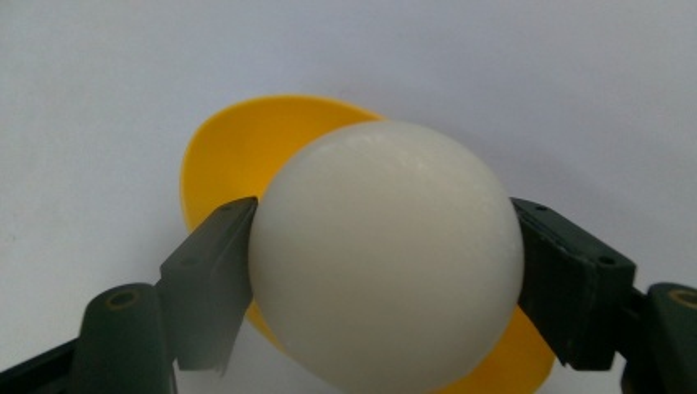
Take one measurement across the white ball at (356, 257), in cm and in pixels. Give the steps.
Physical size ≈ 6.1 cm
Opposite edges: (250, 257), (521, 257)
Size in the image = 521 - 250 = 271 px
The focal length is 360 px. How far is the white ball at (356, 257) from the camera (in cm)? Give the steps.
Distance from the camera = focal length · physical size / size in the image = 360 · 6.1 / 271 = 8.1 cm
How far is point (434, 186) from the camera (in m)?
0.075
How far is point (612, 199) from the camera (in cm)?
15.4
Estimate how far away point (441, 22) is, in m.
0.184
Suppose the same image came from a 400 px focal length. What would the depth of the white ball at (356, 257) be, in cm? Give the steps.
Distance from the camera = focal length · physical size / size in the image = 400 · 6.1 / 271 = 9.0 cm
